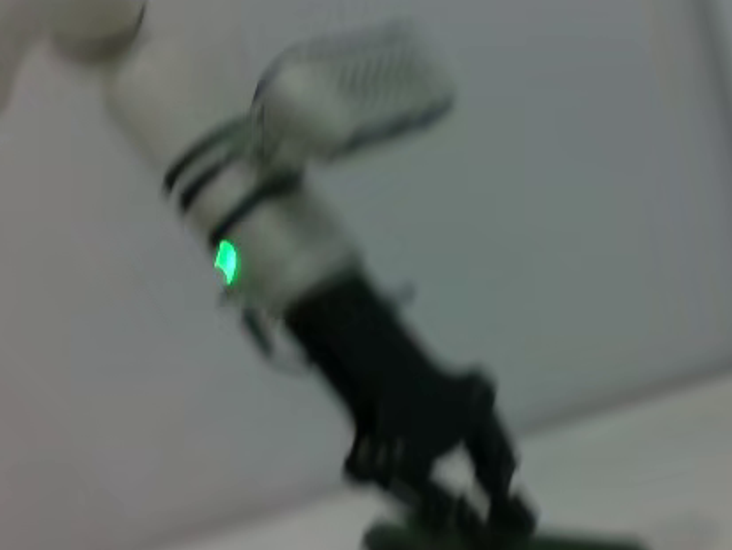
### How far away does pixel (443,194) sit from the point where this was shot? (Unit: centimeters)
85.9 cm.

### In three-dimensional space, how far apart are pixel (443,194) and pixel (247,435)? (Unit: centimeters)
25.0 cm.

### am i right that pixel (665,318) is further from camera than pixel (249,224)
Yes.

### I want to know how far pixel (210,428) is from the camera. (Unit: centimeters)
85.6 cm.

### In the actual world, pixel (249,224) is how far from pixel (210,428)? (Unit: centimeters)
39.9 cm.

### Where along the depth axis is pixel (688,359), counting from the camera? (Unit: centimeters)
91.4 cm.

